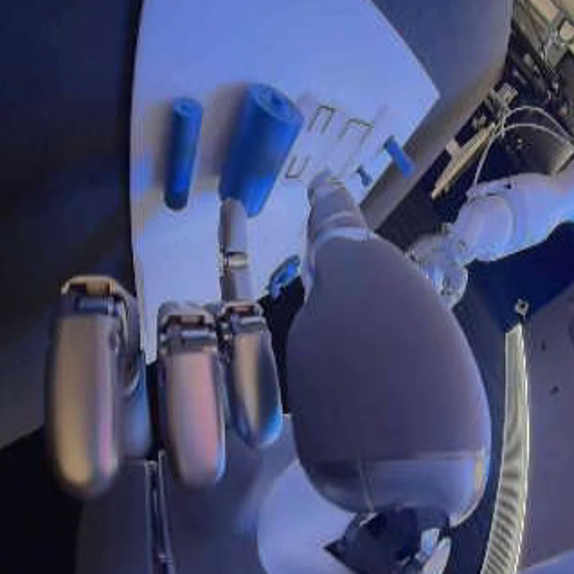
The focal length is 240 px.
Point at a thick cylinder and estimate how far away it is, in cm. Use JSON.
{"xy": [261, 144], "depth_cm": 12.3}
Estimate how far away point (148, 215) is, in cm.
13.6
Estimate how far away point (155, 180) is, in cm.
12.3
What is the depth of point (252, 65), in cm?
10.9
